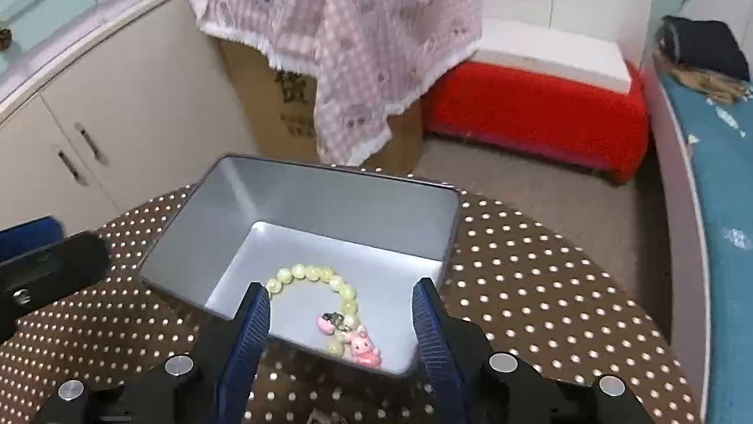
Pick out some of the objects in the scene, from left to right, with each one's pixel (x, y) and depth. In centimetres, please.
gray metal box: [248, 219], 26.1 cm
cardboard box: [278, 106], 103.9 cm
pink charm bracelet: [345, 330], 19.7 cm
red stool: [565, 120], 100.4 cm

